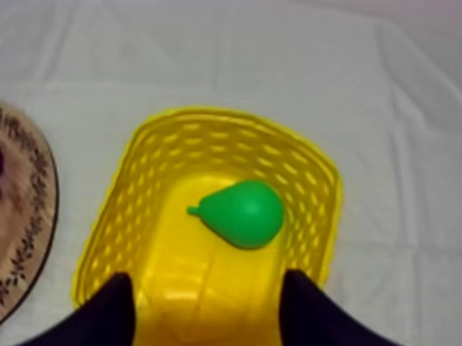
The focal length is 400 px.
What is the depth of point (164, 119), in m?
0.323
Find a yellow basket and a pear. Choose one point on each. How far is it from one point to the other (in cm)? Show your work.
Yellow basket: pixel (201, 148), depth ≈ 37.5 cm
Pear: pixel (239, 210), depth ≈ 35.7 cm
Offset across the image ≈ 6.8 cm
Depth offset = 37.5 − 35.7 = 1.8 cm
Straight-line distance = √(offset across the image² + depth offset²) = √(6.8² + 1.8²) = 7.0 cm
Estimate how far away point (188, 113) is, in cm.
32.8
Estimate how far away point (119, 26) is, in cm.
49.0
